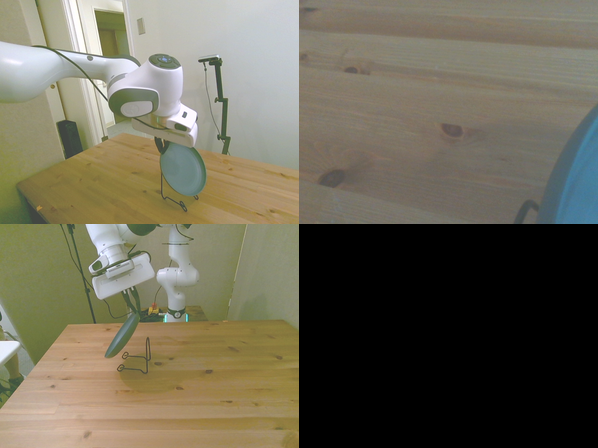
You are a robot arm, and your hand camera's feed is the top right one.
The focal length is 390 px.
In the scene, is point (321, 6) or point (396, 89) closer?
point (396, 89)

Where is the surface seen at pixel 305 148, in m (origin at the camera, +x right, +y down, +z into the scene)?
(-0.164, 0.042, 0.454)

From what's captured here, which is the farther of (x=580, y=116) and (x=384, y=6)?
(x=384, y=6)

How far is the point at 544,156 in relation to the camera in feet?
1.215

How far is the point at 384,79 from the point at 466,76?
0.101 meters

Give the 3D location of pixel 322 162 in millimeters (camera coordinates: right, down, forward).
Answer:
(-140, 57, 439)

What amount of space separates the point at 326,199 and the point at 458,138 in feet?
0.504

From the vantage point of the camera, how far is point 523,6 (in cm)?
46.2

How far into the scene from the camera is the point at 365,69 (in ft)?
1.595

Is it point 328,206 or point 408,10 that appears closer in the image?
point 328,206

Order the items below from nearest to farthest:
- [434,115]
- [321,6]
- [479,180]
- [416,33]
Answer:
[479,180] → [434,115] → [416,33] → [321,6]

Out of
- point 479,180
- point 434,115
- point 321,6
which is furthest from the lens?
point 321,6

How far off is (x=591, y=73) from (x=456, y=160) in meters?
0.160

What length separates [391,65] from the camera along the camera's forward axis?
1.566 feet

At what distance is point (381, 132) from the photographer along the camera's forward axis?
43.6 cm

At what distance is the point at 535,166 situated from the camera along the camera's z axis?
36.8 centimetres

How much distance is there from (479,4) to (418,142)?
0.190 meters

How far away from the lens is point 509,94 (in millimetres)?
412

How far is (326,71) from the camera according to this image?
50.3 cm

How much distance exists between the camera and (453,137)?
40.7 cm

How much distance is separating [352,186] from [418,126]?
0.093 m

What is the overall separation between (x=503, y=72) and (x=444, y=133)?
9.2 centimetres

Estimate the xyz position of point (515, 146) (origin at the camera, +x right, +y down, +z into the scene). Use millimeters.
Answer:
(65, 33, 383)
